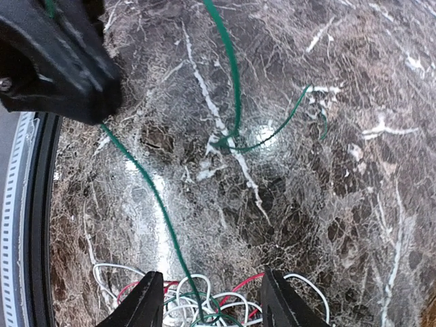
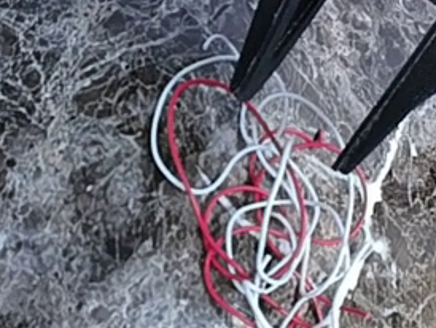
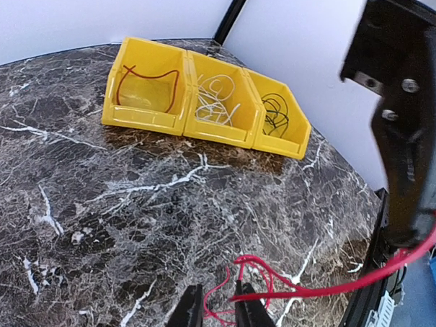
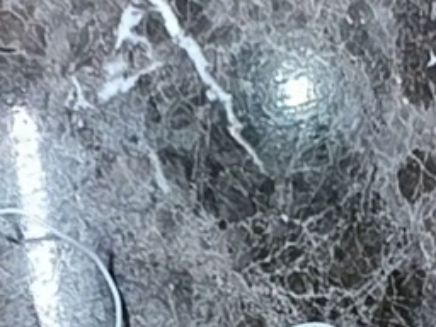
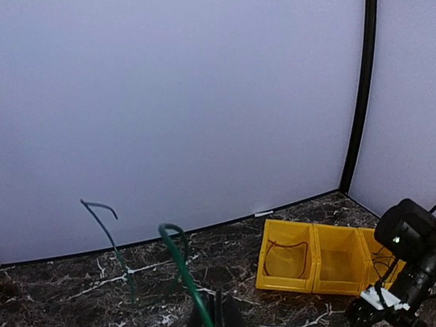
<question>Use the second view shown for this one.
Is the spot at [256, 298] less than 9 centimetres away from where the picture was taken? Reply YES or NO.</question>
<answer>NO</answer>
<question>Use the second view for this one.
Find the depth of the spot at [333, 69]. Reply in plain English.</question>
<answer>Looks like 28.4 centimetres.</answer>
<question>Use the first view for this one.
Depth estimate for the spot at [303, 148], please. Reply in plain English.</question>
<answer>18.9 centimetres.</answer>
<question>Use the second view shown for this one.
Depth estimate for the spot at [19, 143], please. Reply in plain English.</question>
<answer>17.0 centimetres or so.</answer>
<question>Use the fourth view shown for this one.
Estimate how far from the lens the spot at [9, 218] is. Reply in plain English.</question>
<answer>Its depth is about 21.8 centimetres.</answer>
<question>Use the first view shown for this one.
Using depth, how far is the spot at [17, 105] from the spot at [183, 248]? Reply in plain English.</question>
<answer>15.8 centimetres</answer>
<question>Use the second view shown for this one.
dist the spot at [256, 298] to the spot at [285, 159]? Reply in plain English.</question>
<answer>Close to 6.3 centimetres.</answer>
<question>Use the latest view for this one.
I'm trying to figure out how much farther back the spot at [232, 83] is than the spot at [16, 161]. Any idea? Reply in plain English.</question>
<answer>Around 15.2 centimetres deeper.</answer>
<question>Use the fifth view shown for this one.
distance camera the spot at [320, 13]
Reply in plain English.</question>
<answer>About 66.8 centimetres.</answer>
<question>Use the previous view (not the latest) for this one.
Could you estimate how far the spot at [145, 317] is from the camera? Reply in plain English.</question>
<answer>About 19.7 centimetres from the camera.</answer>
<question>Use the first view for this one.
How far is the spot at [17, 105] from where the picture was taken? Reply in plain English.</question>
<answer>7.6 centimetres.</answer>
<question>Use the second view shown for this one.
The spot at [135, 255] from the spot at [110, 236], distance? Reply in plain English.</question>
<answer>Approximately 1.1 centimetres.</answer>
